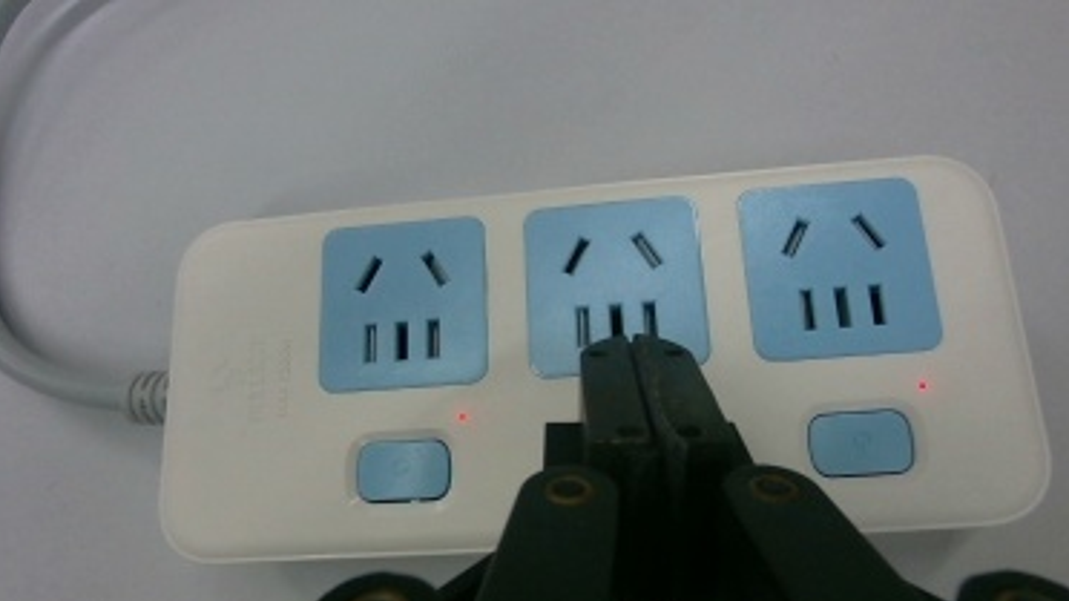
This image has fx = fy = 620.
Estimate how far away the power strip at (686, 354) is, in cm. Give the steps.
Actual size ≈ 16.4 cm
Edge pixels: (173, 380), (1022, 338)
Apparent size = √((1022 − 173)² + (380 − 338)²) = 850 px
Depth = focal length × actual size / apparent size = 620 × 16.4 / 850 = 12.0 cm
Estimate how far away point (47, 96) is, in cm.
17.8
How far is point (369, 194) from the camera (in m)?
0.162
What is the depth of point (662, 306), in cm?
11.8
